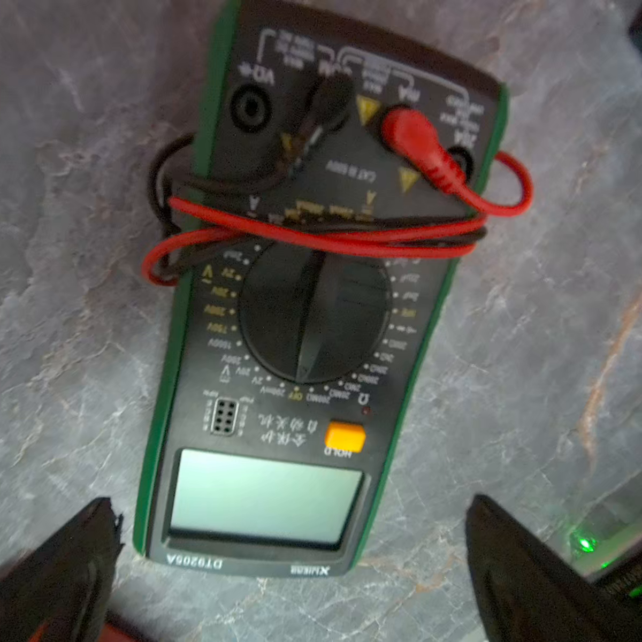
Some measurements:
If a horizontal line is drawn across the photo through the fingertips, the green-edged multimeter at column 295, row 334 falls above it.
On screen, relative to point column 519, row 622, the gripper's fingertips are higher.
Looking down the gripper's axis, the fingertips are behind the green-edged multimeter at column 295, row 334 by 2.9 cm.
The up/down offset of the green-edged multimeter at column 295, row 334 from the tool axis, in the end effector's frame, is 3.6 cm up.
